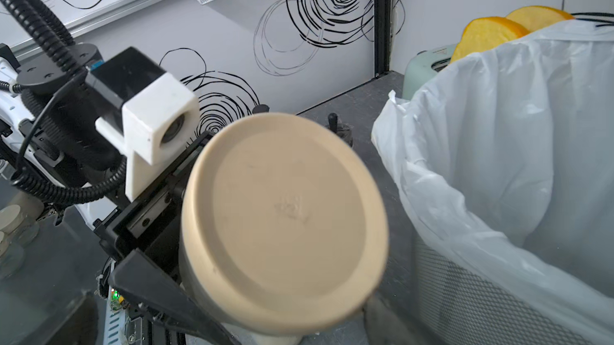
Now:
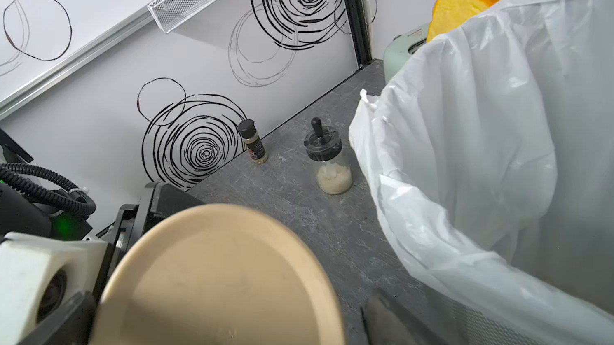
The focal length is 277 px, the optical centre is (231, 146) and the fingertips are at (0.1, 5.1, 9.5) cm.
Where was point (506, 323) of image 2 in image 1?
[502, 287]
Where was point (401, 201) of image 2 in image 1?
[426, 185]
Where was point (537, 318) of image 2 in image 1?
[530, 282]
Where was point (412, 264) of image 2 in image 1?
[429, 235]
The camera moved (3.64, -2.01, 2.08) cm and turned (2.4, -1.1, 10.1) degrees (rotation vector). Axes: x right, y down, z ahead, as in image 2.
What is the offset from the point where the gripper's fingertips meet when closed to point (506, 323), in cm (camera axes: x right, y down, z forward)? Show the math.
In image 1: (502, 287)
Lens distortion: small
Corrected for the turn = (502, 287) rotated by (-2.4, 1.1, -10.1) degrees = (541, 252)
Disparity in y = 252 - 323 = -71 px
Pixels from centre = 252 - 146 = 106 px
Depth = (focal length × move down - pixels from centre × move ahead) / disparity = (277 × (-2.01) - 106 × 2.08) / (-71) = (-556.77 - 220.48) / (-71) = -777.25 / (-71) = 10.9 cm
Right of the camera ≈ 10.9 cm
Down from the camera ≈ 6.6 cm
Offset = (right, down, depth) - fingertips = (10.9, 6.6, 10.9) - (0.1, 5.1, 9.5) = (10.8, 1.5, 1.4) cm
Between the fingers? no
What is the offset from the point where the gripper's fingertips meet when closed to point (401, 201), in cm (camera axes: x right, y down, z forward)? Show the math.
In image 1: (426, 185)
Lens distortion: small
Corrected for the turn = (426, 185) rotated by (-2.4, 1.1, -10.1) degrees = (440, 161)
Disparity in y = 161 - 201 = -40 px
Pixels from centre = 161 - 146 = 15 px
Depth = (focal length × move down - pixels from centre × move ahead) / disparity = (277 × (-2.01) - 15 × 2.08) / (-40) = (-556.77 - 31.2) / (-40) = -587.97 / (-40) = 14.7 cm
Right of the camera = (x - centre x) × depth / focal length = (401 - 231) × 14.7 / 277 = 9.0 cm
Down from the camera = (y - centre y) × depth / focal length = (201 - 146) × 14.7 / 277 = 2.9 cm
Offset = (right, down, depth) - fingertips = (9.0, 2.9, 14.7) - (0.1, 5.1, 9.5) = (8.9, -2.2, 5.2) cm
Between the fingers? no
